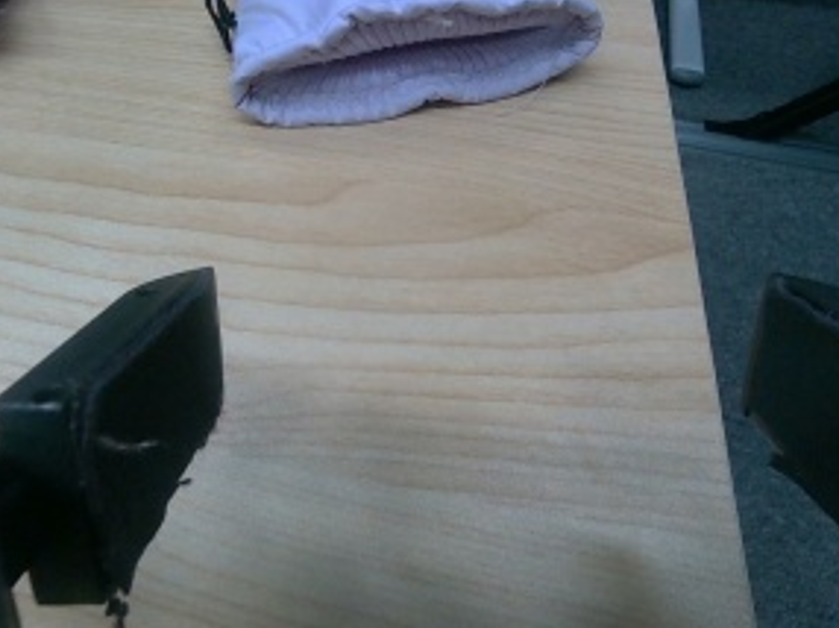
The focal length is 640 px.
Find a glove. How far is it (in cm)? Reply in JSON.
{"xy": [394, 19], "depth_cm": 18.2}
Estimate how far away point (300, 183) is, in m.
0.181
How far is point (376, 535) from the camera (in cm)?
11.6
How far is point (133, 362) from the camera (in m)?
0.069
